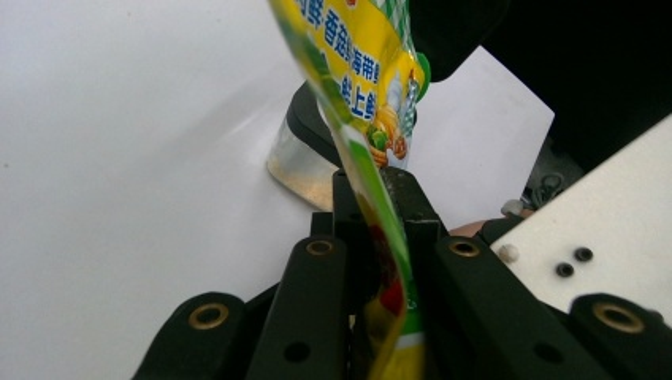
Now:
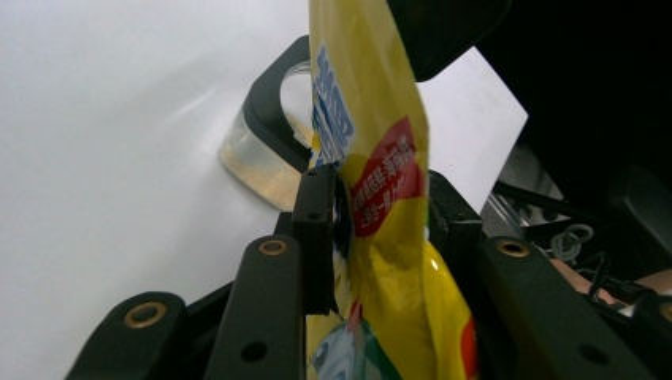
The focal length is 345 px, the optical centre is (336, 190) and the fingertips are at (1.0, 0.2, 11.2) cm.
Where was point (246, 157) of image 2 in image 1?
[290, 165]
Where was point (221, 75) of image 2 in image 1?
[262, 100]
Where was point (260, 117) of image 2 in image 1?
[302, 122]
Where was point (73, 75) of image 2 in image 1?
[145, 109]
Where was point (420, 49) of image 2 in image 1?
[435, 51]
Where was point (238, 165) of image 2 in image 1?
[283, 173]
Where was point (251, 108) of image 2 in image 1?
[293, 115]
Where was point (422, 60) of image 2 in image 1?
[438, 62]
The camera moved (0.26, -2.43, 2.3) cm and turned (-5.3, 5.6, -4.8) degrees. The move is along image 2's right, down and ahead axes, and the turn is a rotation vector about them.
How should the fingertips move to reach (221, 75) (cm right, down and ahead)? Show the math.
Match in image 1: (262, 100)
Lens distortion: small
With the camera's turn undone = (262, 100) rotated by (5.3, -5.6, 4.8) degrees = (233, 54)
Disparity in y = 54 - 75 = -21 px
Pixels from centre = 54 - 190 = -136 px
Depth = (focal length · move down - pixels from centre · move ahead) / disparity = (345 · (-2.43) - (-136) · 2.3) / (-21) = (-838.35 - (-312.8)) / (-21) = -525.55 / (-21) = 25.0 cm
Right of the camera = (x - centre x) · depth / focal length = (221 - 336) · 25.0 / 345 = -8.3 cm
Down from the camera = (y - centre y) · depth / focal length = (75 - 190) · 25.0 / 345 = -8.3 cm
From the fingertips = (right, down, depth) - fingertips = (-8.3, -8.3, 25.0) - (1.0, 0.2, 11.2) = (-9.3, -8.5, 13.8) cm
Between the fingers? no
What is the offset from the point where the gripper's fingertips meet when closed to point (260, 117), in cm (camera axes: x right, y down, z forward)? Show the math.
Match in image 1: (302, 122)
Lens distortion: small
With the camera's turn undone = (302, 122) rotated by (5.3, -5.6, 4.8) degrees = (274, 83)
Disparity in y = 83 - 117 = -34 px
Pixels from centre = 83 - 190 = -107 px
Depth = (focal length · move down - pixels from centre · move ahead) / disparity = (345 · (-2.43) - (-107) · 2.3) / (-34) = (-838.35 - (-246.1)) / (-34) = -592.25 / (-34) = 17.4 cm
Right of the camera = (x - centre x) · depth / focal length = (260 - 336) · 17.4 / 345 = -3.8 cm
Down from the camera = (y - centre y) · depth / focal length = (117 - 190) · 17.4 / 345 = -3.7 cm
From the fingertips = (right, down, depth) - fingertips = (-3.8, -3.7, 17.4) - (1.0, 0.2, 11.2) = (-4.8, -3.9, 6.2) cm
Between the fingers? no
